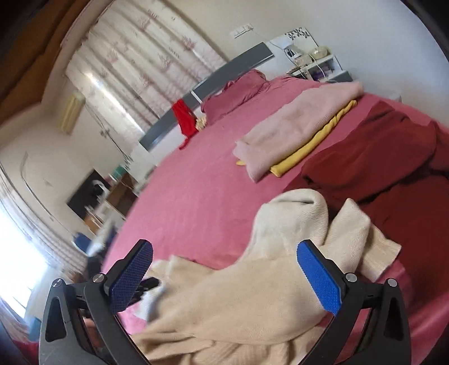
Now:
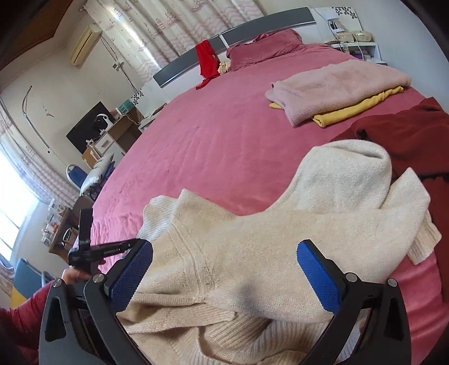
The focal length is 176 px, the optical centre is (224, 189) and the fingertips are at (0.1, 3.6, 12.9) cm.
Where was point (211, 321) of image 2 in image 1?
[198, 348]
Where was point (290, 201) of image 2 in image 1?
[253, 252]
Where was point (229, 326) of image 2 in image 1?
[210, 350]
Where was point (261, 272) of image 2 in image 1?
[230, 311]
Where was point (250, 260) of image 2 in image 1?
[223, 303]
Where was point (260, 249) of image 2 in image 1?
[230, 294]
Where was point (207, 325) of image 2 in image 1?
[195, 351]
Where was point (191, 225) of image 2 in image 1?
[181, 283]
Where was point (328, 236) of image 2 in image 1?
[279, 277]
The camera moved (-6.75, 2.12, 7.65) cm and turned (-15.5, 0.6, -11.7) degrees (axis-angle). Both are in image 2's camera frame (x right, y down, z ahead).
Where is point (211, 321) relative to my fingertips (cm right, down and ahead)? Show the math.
Match in image 1: (198, 348)
Lens distortion: too large to triangulate
Depth ≈ 16.1 cm
Right of the camera ≈ -1.4 cm
Down from the camera ≈ 15.3 cm
Offset = (right, down, depth) − fingertips = (-1.4, 15.3, 16.1) − (0.1, 3.6, 12.9) = (-1.5, 11.7, 3.2) cm
Would closing now pinch that exact spot? no
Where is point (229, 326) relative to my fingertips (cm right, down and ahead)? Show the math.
Match in image 1: (210, 350)
Lens distortion: too large to triangulate
Depth ≈ 15.2 cm
Right of the camera ≈ 0.7 cm
Down from the camera ≈ 15.3 cm
Offset = (right, down, depth) − fingertips = (0.7, 15.3, 15.2) − (0.1, 3.6, 12.9) = (0.6, 11.7, 2.3) cm
Would closing now pinch that exact spot? no
